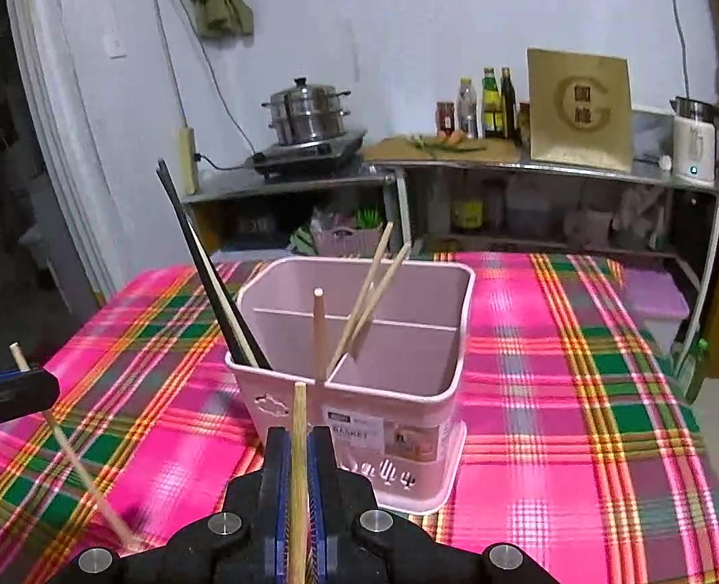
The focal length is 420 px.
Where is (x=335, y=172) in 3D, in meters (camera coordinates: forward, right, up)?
(1.205, -0.063, 0.355)

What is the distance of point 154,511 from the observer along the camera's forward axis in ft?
0.866

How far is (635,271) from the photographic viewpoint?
4.038 ft

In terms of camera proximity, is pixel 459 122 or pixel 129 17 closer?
pixel 129 17

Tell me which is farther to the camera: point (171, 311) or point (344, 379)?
point (171, 311)

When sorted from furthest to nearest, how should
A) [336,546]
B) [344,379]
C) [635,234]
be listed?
[635,234], [344,379], [336,546]

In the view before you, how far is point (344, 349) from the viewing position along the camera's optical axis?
0.254m

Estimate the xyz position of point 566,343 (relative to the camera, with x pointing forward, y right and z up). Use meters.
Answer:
(0.394, 0.217, -0.048)

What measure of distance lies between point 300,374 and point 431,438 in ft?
0.357

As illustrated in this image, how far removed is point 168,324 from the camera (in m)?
0.523

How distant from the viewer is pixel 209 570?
5.7 centimetres

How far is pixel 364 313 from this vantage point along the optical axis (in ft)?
0.810

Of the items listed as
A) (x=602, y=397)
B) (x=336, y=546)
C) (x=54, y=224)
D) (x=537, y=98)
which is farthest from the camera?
(x=54, y=224)

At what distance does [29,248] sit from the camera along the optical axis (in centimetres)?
205.1

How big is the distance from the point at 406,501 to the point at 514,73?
1465 millimetres

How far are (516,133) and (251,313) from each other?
1.353 meters

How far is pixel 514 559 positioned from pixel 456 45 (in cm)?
156.5

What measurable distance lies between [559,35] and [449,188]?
73.6 cm

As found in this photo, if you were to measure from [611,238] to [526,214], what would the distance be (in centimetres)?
33.1

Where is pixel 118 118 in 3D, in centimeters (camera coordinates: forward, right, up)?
(102.9, -69.5, 55.0)

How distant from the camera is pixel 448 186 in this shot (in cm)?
140.9

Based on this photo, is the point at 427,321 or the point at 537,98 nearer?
the point at 427,321

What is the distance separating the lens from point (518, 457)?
283mm
